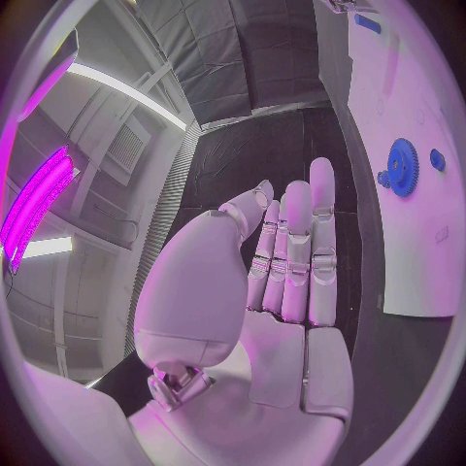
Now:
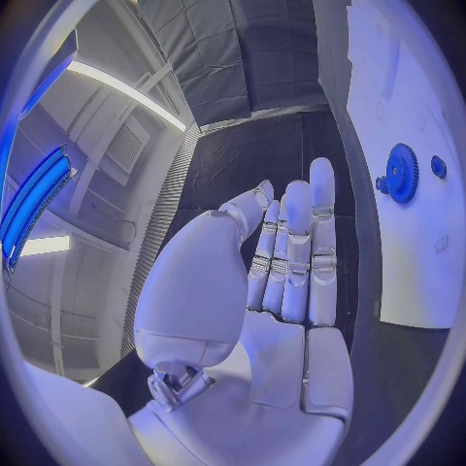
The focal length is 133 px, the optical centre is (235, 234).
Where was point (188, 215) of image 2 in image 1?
[190, 213]
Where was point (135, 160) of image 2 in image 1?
[136, 160]
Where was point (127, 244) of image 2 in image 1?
[130, 243]
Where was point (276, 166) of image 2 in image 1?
[277, 163]
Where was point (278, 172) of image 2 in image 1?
[279, 169]
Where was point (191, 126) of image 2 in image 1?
[192, 125]
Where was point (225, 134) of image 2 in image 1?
[226, 132]
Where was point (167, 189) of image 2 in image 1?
[169, 188]
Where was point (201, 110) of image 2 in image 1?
[202, 108]
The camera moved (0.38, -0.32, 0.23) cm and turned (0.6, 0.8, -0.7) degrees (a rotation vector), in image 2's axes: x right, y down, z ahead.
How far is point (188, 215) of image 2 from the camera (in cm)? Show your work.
Match in image 1: (190, 213)
Lens distortion: small
Without the rotation = (190, 213) rotated by (-0.6, -0.8, 0.7) degrees = (188, 214)
Disparity in y = 214 - 215 = -1 px, too small to triangulate
Estimated depth: about 109.6 cm
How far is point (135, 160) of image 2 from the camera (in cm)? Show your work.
Match in image 1: (136, 160)
Lens distortion: too large to triangulate
Estimated depth: about 149.2 cm
